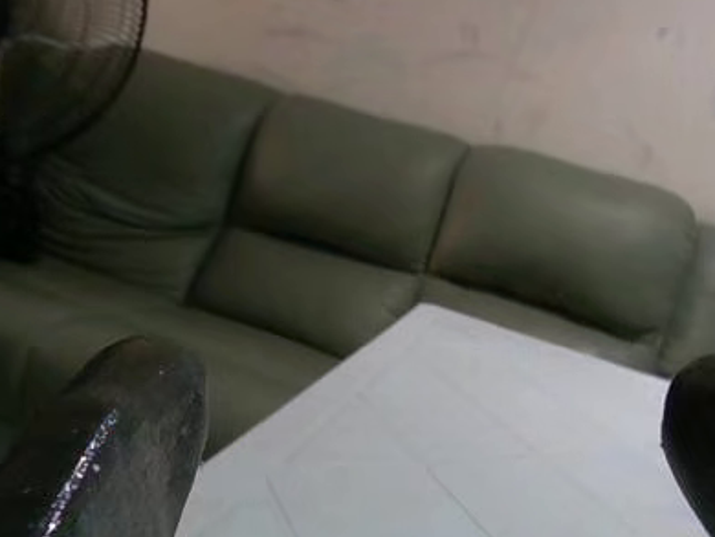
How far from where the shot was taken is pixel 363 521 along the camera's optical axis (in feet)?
1.233

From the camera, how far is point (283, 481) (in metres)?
0.394

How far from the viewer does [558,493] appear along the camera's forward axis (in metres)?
0.472

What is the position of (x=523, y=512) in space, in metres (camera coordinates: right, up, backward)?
(0.100, -0.147, -0.436)

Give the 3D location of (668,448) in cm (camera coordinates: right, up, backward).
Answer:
(4.4, -2.5, -10.1)

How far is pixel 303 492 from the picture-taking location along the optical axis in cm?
38.9

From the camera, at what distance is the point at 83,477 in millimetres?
66

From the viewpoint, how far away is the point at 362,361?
25.16 inches

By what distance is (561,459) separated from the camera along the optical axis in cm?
53.7

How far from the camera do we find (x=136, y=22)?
0.929 meters

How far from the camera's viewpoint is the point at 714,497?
8.7 centimetres

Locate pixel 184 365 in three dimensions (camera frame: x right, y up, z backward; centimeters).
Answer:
(-2.2, -1.3, -9.7)

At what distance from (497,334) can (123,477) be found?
81.1cm
